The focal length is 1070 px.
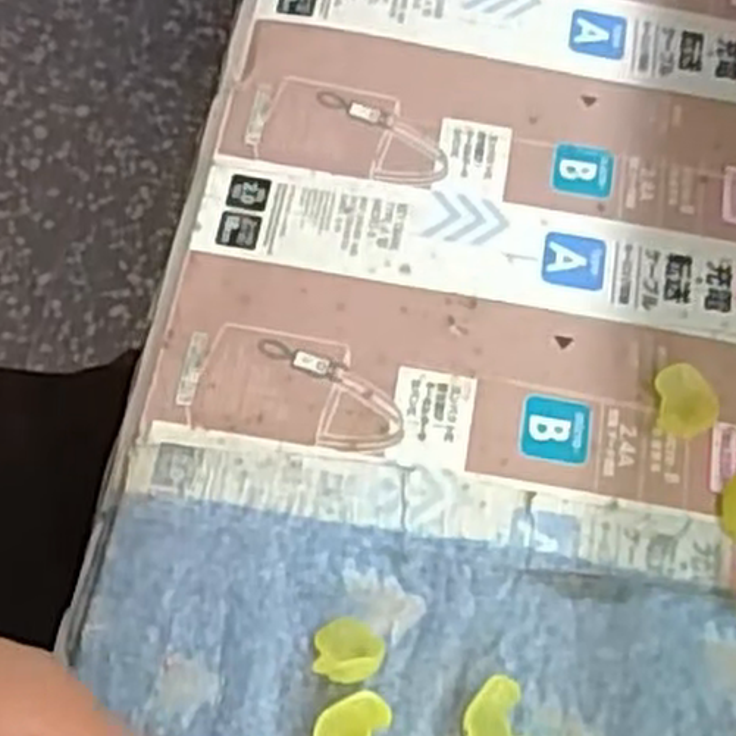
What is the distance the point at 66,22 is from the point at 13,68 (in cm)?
9.1

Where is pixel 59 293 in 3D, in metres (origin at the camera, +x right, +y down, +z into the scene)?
(-0.333, -0.080, 1.177)

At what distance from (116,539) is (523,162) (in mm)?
181

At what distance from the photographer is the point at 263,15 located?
0.39 metres

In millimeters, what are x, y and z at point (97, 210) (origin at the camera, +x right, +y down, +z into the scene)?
(-304, -175, 1233)

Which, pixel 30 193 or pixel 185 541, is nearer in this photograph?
pixel 185 541

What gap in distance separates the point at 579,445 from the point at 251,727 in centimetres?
12.4

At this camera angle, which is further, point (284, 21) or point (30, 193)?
point (30, 193)

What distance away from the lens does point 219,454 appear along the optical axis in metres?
0.31

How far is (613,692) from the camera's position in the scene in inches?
11.09

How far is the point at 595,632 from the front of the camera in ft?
0.95

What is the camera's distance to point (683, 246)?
1.148 feet

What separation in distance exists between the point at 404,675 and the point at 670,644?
75 millimetres

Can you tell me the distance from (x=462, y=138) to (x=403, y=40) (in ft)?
0.15

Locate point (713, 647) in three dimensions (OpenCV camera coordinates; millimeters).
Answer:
(96, 78, 290)

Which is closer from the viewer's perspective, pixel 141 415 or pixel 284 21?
pixel 141 415

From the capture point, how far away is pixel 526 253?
346 mm

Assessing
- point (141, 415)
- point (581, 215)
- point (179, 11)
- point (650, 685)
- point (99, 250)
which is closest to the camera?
point (650, 685)

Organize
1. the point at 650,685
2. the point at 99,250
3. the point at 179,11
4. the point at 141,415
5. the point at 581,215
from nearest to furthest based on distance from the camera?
the point at 650,685 → the point at 141,415 → the point at 581,215 → the point at 99,250 → the point at 179,11

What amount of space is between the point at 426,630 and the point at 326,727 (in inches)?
1.53

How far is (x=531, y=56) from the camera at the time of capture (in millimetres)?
384

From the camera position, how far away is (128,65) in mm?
1342

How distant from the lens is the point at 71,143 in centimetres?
127.4
